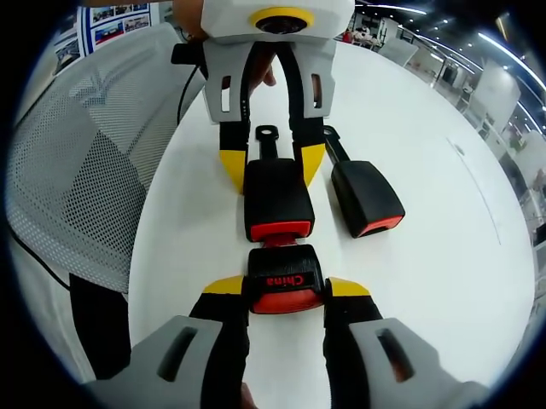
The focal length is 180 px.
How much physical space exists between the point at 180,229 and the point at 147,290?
0.07m

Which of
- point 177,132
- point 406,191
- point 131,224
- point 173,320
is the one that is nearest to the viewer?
point 173,320

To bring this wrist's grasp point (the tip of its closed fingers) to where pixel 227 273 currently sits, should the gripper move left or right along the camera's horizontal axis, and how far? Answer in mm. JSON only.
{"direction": "left", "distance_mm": 44}

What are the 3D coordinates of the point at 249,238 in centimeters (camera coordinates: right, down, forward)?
(-2.1, 2.6, 13.2)

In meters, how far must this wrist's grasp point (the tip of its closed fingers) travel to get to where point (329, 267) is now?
0.04

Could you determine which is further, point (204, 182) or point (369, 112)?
point (369, 112)

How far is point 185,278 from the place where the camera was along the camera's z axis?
12.4 cm

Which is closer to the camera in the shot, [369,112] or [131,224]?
[131,224]

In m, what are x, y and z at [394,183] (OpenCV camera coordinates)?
(0.140, -0.024, 0.185)

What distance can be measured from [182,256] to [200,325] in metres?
0.09

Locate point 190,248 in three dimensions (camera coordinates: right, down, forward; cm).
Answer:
(-7.5, 3.8, 13.8)

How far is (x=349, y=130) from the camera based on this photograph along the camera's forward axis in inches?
8.92

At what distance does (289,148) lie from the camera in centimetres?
20.4

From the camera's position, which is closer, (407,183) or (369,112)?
(407,183)

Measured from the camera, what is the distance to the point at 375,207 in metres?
0.13

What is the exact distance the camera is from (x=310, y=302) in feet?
0.34

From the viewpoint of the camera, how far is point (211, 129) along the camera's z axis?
0.723 feet

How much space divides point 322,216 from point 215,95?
0.13m

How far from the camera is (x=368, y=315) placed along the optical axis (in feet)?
0.21

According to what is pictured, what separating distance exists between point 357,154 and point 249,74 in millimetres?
158

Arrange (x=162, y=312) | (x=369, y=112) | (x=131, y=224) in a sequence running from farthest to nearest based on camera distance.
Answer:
(x=369, y=112) → (x=131, y=224) → (x=162, y=312)

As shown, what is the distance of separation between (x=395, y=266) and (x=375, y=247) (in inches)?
1.15

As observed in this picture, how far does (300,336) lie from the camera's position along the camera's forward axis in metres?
0.11

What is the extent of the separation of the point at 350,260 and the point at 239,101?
0.15 metres

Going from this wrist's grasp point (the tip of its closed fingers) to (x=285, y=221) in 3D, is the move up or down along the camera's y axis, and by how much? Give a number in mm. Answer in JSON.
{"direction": "up", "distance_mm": 49}

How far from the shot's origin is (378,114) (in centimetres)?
26.2

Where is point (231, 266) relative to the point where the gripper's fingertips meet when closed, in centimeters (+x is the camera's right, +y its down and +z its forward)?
(-4.1, -1.2, 0.8)
